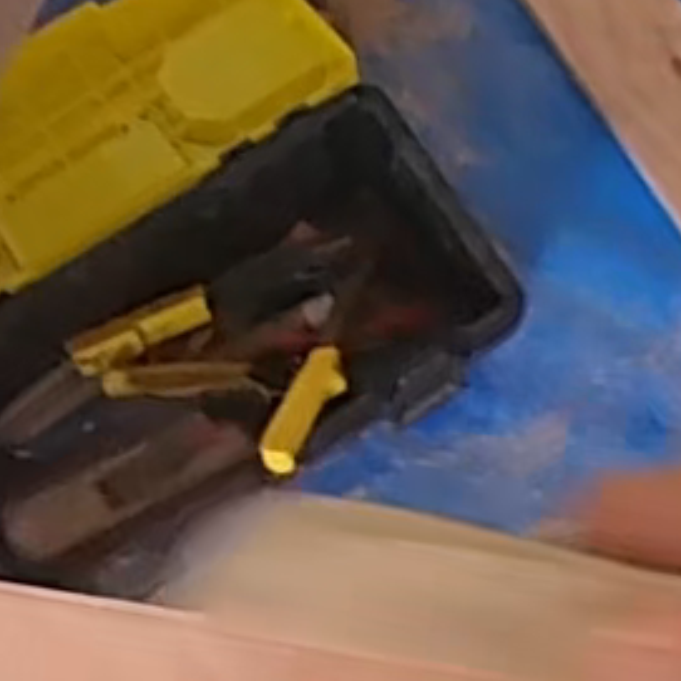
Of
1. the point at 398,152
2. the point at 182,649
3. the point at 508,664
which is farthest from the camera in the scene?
the point at 398,152

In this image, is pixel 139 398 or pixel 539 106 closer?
pixel 139 398

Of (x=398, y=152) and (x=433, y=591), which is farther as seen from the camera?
(x=398, y=152)

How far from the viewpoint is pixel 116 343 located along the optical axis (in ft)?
3.51

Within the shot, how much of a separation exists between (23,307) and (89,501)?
0.452 ft

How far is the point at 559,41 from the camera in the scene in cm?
119.2

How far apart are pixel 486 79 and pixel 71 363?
372mm

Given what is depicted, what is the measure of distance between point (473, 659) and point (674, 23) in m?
0.95

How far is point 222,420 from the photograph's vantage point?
3.428 feet

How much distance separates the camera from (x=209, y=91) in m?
1.18

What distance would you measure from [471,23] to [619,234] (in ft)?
0.67

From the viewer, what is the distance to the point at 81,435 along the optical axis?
41.58 inches

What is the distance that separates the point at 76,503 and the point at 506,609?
0.76 metres

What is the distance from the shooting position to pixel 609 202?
3.787 feet

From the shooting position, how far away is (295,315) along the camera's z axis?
1097 mm

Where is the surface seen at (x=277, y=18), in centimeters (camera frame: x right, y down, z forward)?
(-4.5, -23.7, 116.3)

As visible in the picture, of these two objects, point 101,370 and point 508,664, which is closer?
point 508,664

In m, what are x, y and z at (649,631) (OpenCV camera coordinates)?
(0.062, 0.059, 0.301)

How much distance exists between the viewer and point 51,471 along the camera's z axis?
1042 mm

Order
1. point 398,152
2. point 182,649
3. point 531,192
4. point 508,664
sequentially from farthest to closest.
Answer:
1. point 531,192
2. point 398,152
3. point 182,649
4. point 508,664

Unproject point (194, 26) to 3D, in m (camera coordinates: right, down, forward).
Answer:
(-0.106, -0.229, 1.157)

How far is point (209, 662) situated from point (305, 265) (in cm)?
77.6

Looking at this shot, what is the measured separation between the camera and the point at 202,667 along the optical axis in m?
0.33
